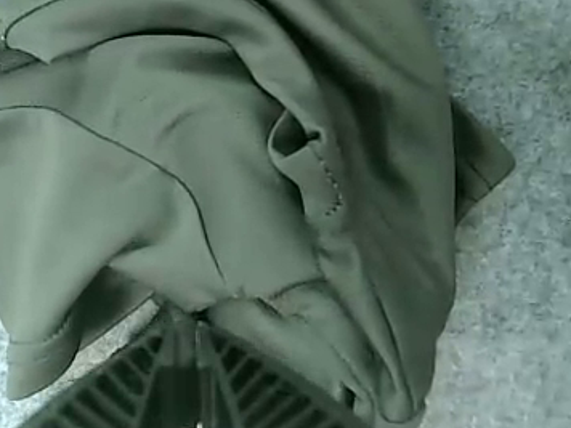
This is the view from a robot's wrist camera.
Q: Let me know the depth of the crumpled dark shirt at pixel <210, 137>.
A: 8.0 in
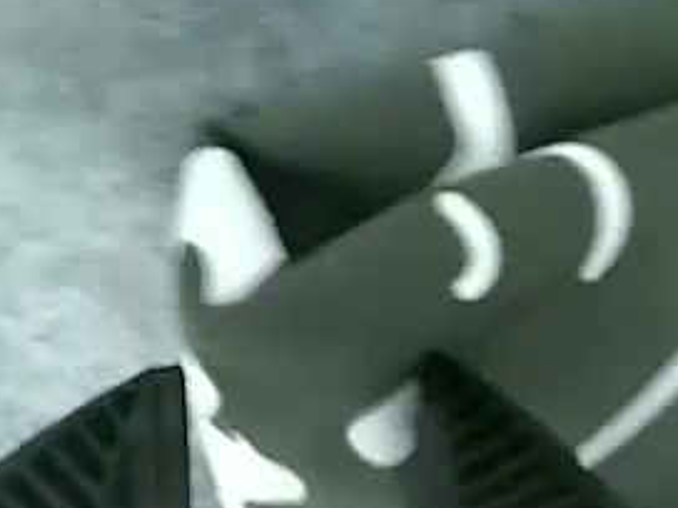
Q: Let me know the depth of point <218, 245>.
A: 4.8 in
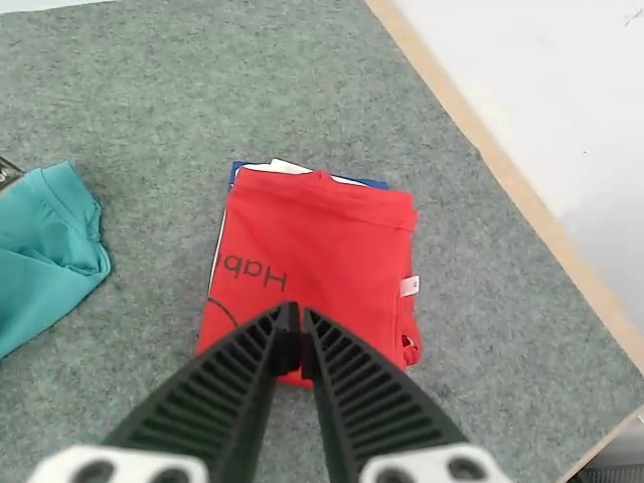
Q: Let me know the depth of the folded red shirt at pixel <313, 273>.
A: 13.6 in
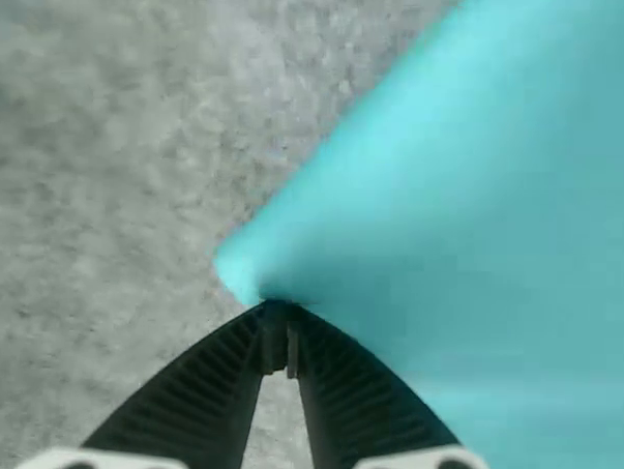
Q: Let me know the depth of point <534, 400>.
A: 6.1 in
